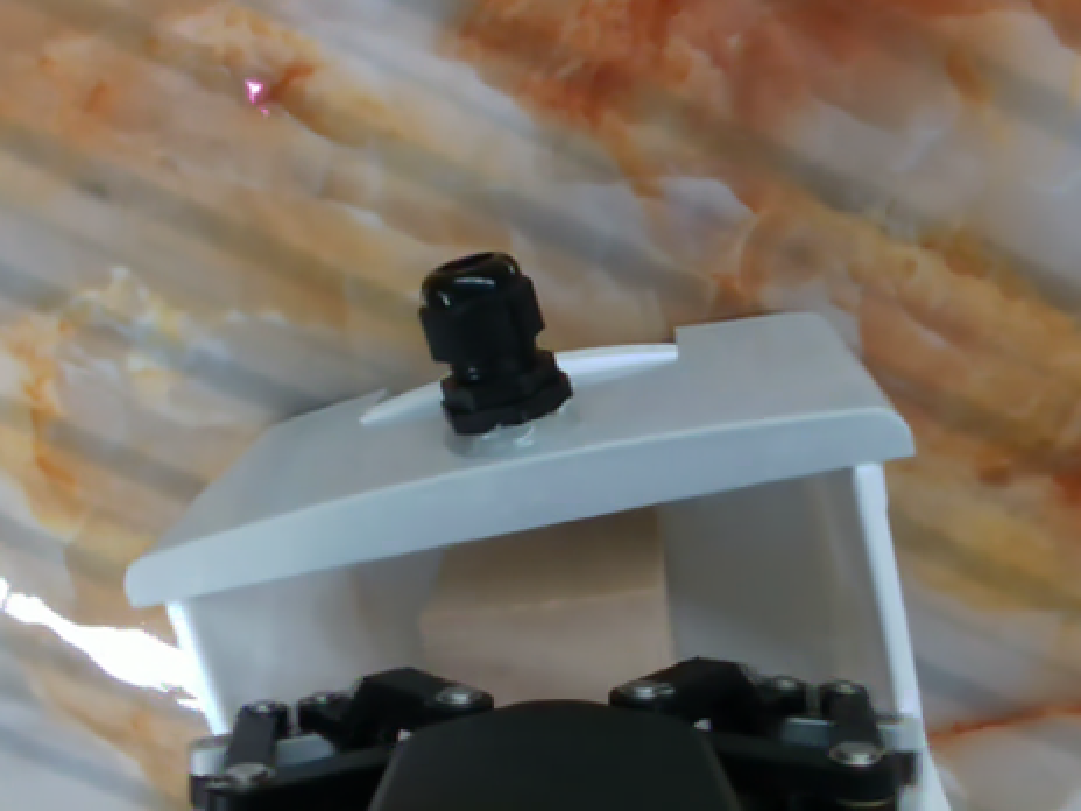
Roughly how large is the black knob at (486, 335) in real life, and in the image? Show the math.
Real span ≈ 3.5 cm
Edge pixels: (462, 260), (515, 422)
Span in the image = sqrt((515 - 462)^2 + (422 - 260)^2) = 170 px
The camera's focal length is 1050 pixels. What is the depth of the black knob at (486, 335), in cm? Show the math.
Depth = focal length * real span / span in the image = 1050 * 3.5 / 170 = 21.6 cm
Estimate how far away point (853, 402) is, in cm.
20.8
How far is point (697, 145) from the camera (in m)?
0.28
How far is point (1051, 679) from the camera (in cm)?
32.7
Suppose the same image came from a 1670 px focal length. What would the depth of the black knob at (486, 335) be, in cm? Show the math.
Depth = focal length * real span / span in the image = 1670 * 3.5 / 170 = 34.4 cm
